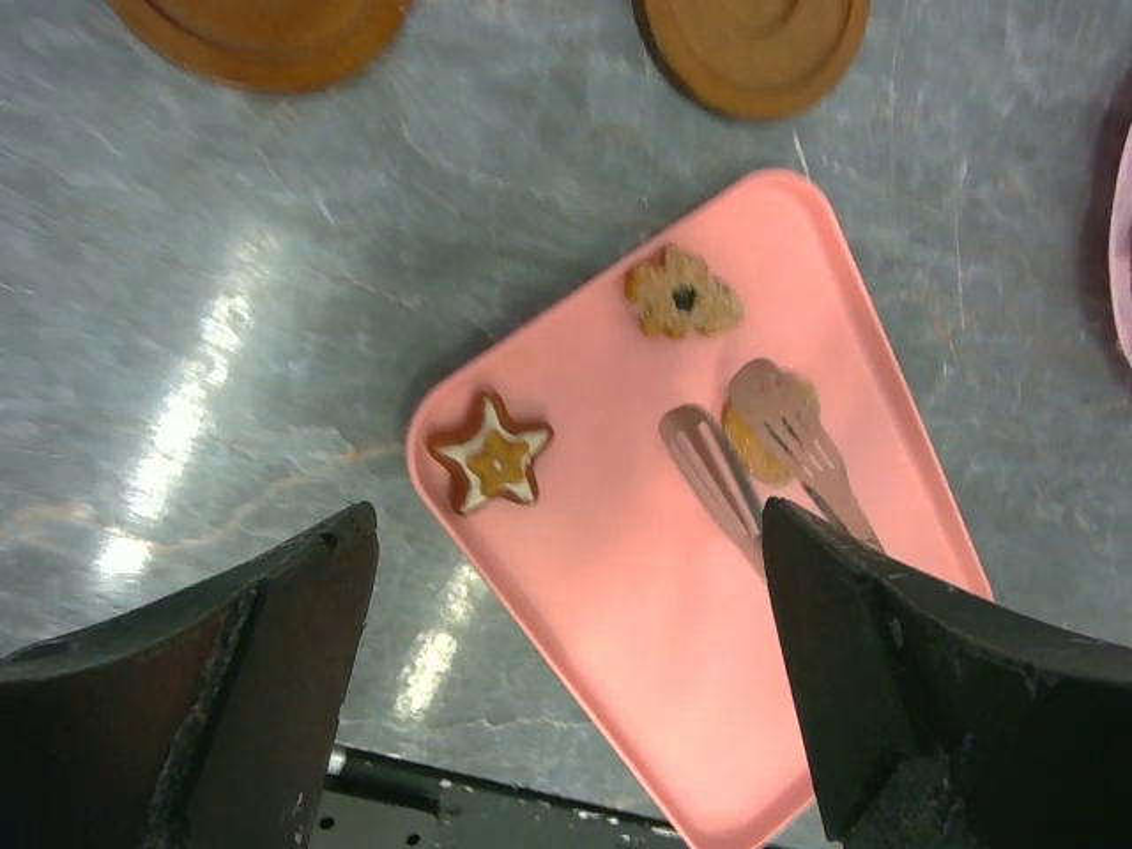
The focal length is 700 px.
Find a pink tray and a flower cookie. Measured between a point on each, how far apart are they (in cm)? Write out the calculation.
Pink tray: pixel (646, 611), depth ≈ 33.4 cm
Flower cookie: pixel (489, 451), depth ≈ 27.9 cm
Gap across the image ≈ 10.5 cm
Depth gap = 33.4 - 27.9 = 5.5 cm
Straight-line distance = √(gap across the image² + depth gap²) = √(10.5² + 5.5²) = 11.9 cm
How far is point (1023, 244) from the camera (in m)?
0.37
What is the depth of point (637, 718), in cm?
34.5
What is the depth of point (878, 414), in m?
0.35
